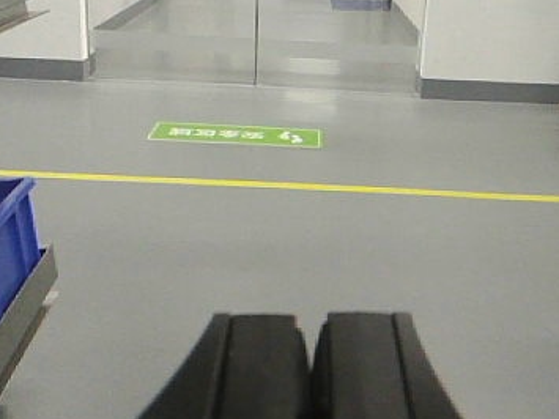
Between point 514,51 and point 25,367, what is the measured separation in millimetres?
3178

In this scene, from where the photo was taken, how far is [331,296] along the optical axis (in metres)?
2.098

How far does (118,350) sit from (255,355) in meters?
1.791

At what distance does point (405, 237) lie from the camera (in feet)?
8.121

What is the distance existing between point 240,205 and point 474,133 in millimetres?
1417

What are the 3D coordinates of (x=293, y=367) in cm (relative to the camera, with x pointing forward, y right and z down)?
(10.8, 0.2, 2.1)

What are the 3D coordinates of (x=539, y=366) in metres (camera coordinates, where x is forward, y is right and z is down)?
(1.834, 0.609, 0.364)

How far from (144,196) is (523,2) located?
2416 millimetres

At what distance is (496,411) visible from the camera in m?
1.671

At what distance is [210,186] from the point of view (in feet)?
9.239

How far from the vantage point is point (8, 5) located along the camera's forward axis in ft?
3.854

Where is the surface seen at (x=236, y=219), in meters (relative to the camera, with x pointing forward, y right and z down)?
(2.550, -0.137, 0.032)

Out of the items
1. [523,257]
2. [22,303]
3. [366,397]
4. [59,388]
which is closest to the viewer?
[366,397]

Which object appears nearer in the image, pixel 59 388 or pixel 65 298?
pixel 59 388

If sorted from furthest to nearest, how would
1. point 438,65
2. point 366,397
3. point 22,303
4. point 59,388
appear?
1. point 438,65
2. point 59,388
3. point 22,303
4. point 366,397

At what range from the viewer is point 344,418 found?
0.098 m

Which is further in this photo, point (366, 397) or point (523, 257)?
point (523, 257)

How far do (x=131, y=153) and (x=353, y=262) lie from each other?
4.011 feet

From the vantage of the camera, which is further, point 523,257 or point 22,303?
point 523,257

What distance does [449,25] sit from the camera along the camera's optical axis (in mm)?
4045

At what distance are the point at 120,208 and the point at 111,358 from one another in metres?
0.876

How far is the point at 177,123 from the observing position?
3544mm

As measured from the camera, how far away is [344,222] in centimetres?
255.2
